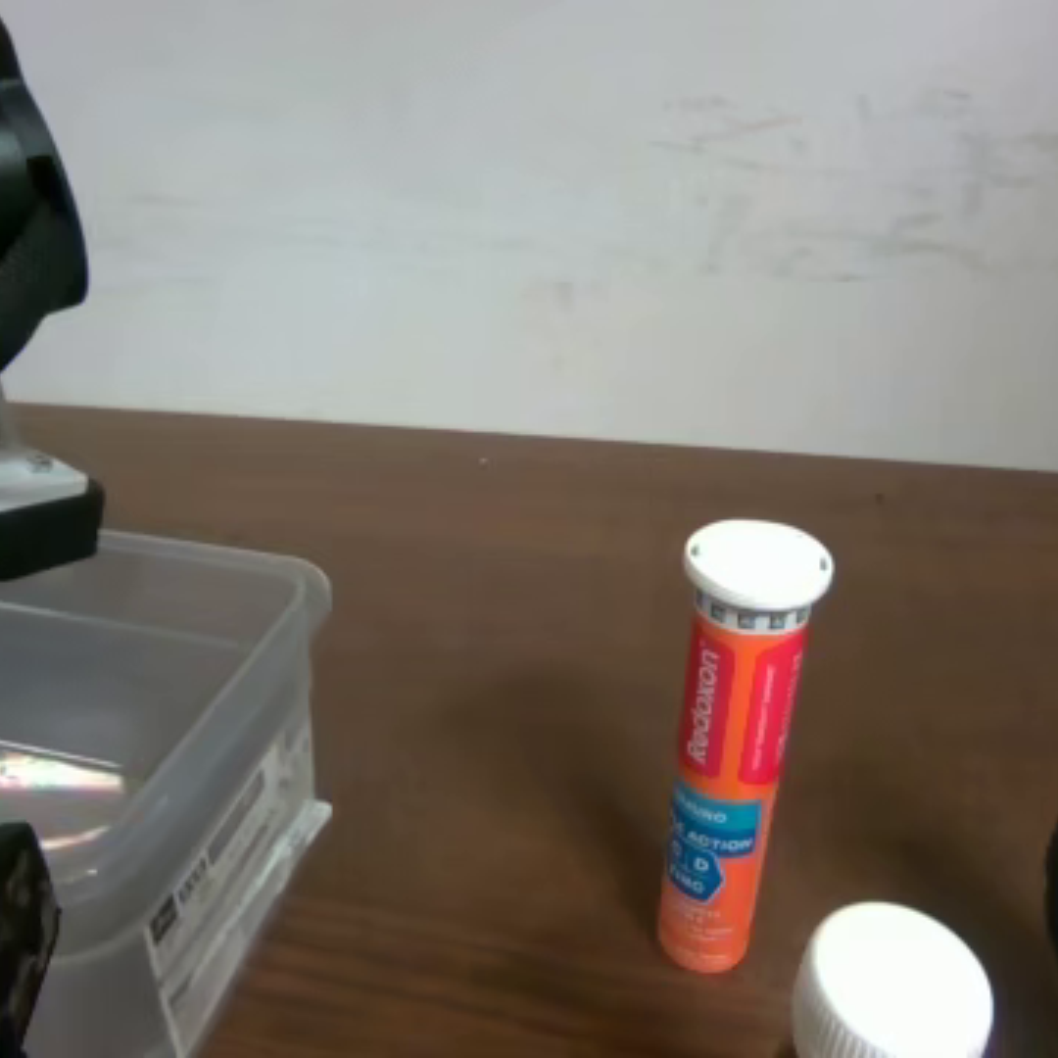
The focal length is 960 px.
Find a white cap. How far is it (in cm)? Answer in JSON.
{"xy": [889, 985], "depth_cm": 15.1}
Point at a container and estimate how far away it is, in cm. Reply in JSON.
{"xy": [759, 568], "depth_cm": 22.0}
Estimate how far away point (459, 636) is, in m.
0.43
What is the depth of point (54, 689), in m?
0.33
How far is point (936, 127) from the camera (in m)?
0.50
